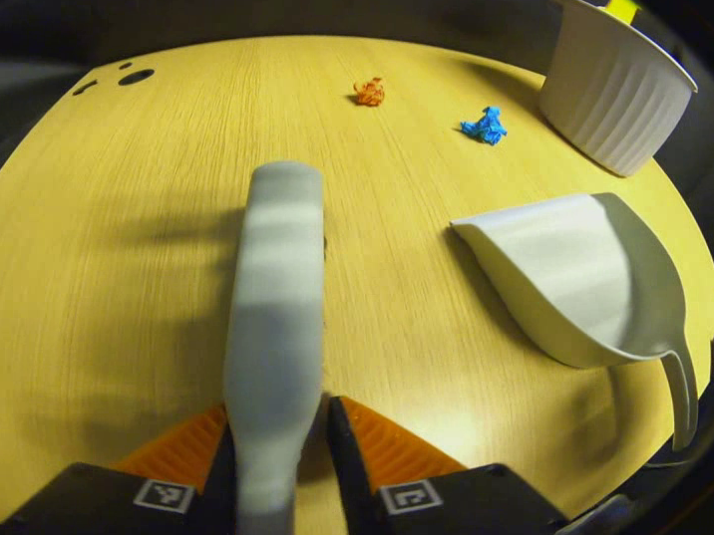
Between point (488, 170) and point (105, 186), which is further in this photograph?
point (488, 170)

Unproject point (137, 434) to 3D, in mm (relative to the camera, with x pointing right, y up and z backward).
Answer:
(-104, -98, -110)

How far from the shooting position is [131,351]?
0.435 ft

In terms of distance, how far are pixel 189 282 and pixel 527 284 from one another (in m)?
0.192

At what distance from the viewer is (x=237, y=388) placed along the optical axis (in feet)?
0.308

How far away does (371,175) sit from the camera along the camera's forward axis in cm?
22.7

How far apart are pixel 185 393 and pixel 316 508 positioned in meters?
0.094

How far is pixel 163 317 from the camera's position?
14.6 centimetres

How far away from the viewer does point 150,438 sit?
11.1 centimetres

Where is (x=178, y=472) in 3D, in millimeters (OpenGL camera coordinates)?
(-51, -75, -69)

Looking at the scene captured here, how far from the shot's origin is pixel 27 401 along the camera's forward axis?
95 mm

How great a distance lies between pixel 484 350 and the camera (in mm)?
173

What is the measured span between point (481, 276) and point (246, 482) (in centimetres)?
18.1

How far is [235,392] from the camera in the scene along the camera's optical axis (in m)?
0.094

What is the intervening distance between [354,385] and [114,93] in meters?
0.449

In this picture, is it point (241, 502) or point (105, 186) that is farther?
point (105, 186)

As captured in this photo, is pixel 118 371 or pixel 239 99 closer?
pixel 118 371
